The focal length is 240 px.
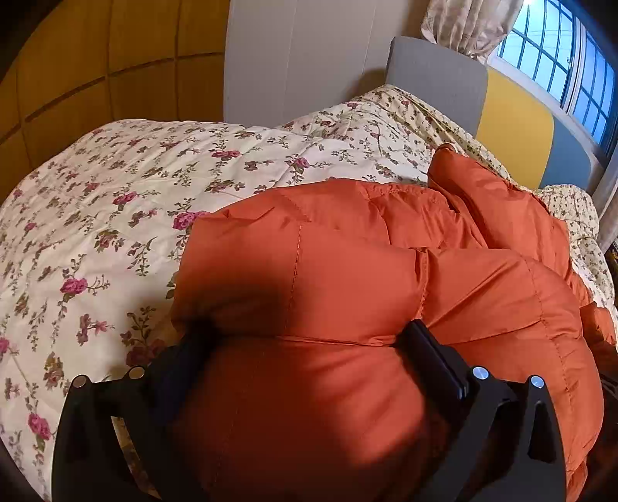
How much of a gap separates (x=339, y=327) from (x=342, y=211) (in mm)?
72

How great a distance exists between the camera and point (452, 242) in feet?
0.46

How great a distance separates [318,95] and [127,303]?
1320 millimetres

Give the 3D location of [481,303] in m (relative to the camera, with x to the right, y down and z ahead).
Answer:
(0.095, 0.025, 0.105)

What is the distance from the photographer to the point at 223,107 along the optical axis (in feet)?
4.18

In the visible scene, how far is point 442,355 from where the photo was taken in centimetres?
7.6

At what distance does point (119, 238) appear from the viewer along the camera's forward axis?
14.9 cm

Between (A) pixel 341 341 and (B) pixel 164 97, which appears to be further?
(B) pixel 164 97

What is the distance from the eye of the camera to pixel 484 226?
15.2 centimetres

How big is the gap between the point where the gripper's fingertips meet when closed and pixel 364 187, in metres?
0.10

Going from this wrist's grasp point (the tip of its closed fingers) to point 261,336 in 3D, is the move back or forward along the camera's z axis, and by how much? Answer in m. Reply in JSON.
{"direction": "back", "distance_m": 0.032}

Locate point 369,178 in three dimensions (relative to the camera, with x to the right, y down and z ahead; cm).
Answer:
(6.5, -8.7, 24.3)

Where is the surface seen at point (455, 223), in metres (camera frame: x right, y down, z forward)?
(0.107, -0.026, 0.150)

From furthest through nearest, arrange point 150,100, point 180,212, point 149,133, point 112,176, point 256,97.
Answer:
point 256,97, point 150,100, point 149,133, point 112,176, point 180,212

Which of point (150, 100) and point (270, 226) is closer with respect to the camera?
point (270, 226)

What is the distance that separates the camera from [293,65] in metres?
0.97

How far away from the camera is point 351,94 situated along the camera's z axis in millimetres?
1006

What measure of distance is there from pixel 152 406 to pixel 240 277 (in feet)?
0.20

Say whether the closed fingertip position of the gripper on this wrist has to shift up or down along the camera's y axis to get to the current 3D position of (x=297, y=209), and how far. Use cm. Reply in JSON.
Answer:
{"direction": "up", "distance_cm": 6.3}

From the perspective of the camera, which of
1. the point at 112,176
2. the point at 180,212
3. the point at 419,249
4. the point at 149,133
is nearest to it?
the point at 419,249

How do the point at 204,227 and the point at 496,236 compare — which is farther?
the point at 496,236

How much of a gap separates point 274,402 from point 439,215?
0.16 meters

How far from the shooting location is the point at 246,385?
0.263 feet

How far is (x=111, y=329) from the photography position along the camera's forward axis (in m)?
0.10

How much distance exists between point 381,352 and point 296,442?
0.05 meters

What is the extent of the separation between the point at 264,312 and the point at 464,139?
0.89 meters

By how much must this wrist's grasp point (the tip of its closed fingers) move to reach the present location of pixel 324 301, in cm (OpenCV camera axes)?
(0.6, -1.8, -3.6)
